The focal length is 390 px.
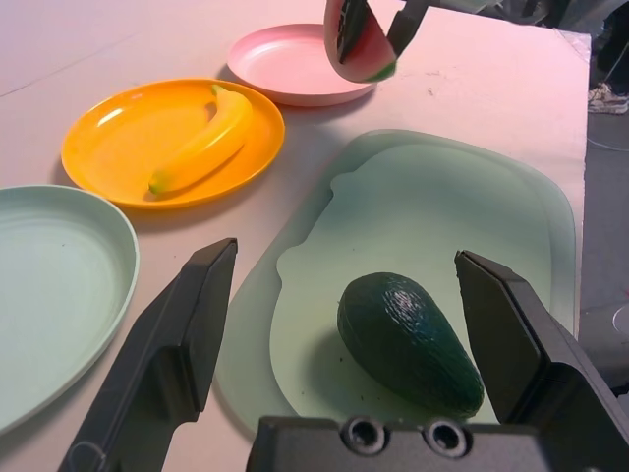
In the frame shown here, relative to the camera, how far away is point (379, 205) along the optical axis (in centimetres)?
31.1

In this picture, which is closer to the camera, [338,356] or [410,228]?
[338,356]

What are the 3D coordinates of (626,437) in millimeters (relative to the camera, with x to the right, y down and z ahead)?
(52, 33, 64)

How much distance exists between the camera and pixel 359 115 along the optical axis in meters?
0.406

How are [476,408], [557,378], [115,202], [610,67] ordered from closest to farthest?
1. [557,378]
2. [476,408]
3. [115,202]
4. [610,67]

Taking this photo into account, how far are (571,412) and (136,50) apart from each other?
54.7 cm

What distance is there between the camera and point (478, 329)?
0.354 feet

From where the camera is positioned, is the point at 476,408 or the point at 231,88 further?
the point at 231,88

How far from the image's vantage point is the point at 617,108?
191.1 cm

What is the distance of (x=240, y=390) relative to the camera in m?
0.211

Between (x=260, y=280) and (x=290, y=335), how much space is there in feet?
0.154

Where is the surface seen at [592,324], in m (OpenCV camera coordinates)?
(0.309, 0.095, 0.426)

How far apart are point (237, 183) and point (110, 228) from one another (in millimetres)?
96

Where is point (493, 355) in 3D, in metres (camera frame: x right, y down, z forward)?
(0.046, 0.030, 0.098)

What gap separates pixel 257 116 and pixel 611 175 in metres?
1.774

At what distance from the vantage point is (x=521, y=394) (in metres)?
0.084

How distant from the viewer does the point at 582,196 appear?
1.064 feet

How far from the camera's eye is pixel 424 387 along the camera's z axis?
6.99 inches

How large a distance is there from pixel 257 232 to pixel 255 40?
12.41 inches

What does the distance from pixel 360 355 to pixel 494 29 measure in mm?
574

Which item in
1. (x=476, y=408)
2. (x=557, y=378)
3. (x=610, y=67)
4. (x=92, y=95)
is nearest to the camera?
(x=557, y=378)

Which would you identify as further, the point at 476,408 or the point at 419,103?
the point at 419,103

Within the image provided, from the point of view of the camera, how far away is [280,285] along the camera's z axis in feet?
0.846
